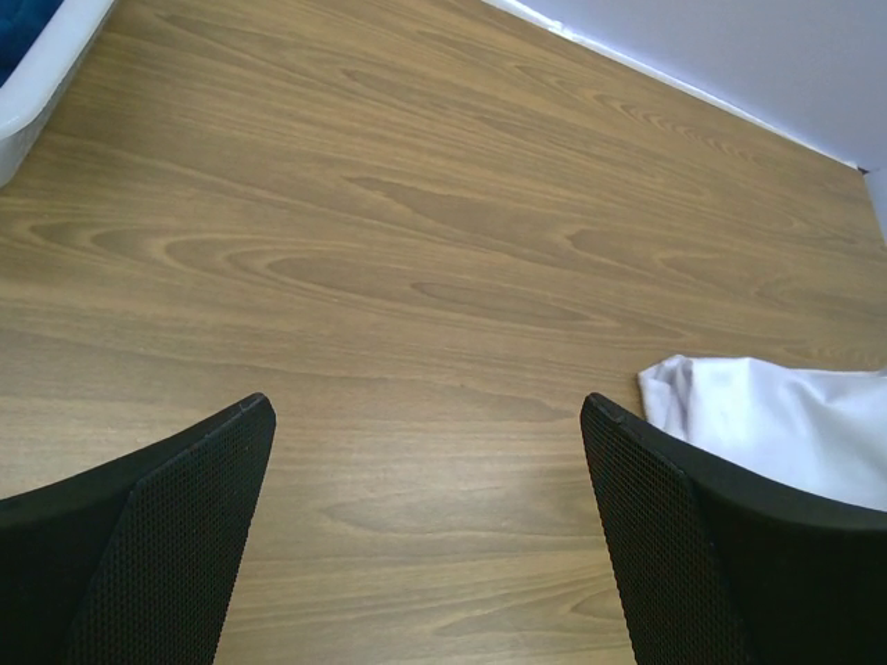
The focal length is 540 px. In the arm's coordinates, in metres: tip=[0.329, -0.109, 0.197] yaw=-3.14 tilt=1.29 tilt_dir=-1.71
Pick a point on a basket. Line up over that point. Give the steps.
Basket: at (36, 83)
Spot straight below the gripper: (291, 484)
Gap right in the picture ~ -0.132 m
Gap up in the picture ~ 0.129 m
Picture right, in the arm's axes = (cos(yaw), sin(yaw)) = (cos(-3.14), sin(-3.14)) = (-1.000, -0.002)
Picture up, in the arm's axes = (-sin(yaw), cos(yaw)) = (0.002, -1.000)
Move = gap right * picture right + gap up * picture up = -0.132 * (-1.000, -0.002) + 0.129 * (0.002, -1.000) = (0.132, -0.129) m
New position = tip + move = (0.329, -0.109) + (0.132, -0.129) = (0.461, -0.238) m
Length of the move = sqrt(0.132**2 + (-0.129)**2) = 0.185 m
Lined up already (within 0.02 m)? 0.185 >= 0.02, so no
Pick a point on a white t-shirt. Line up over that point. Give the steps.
White t-shirt: at (775, 421)
Spot straight below the gripper: (291, 484)
Gap right in the picture ~ 0.408 m
Gap up in the picture ~ 0.071 m
Picture right, in the arm's axes = (cos(yaw), sin(yaw)) = (cos(-3.14), sin(-3.14)) = (-1.000, -0.002)
Picture up, in the arm's axes = (-sin(yaw), cos(yaw)) = (0.002, -1.000)
Move = gap right * picture right + gap up * picture up = 0.408 * (-1.000, -0.002) + 0.071 * (0.002, -1.000) = (-0.408, -0.072) m
New position = tip + move = (0.329, -0.109) + (-0.408, -0.072) = (-0.079, -0.181) m
Length of the move = sqrt((-0.408)**2 + (-0.072)**2) = 0.414 m
Lined up already (within 0.02 m)? 0.414 >= 0.02, so no
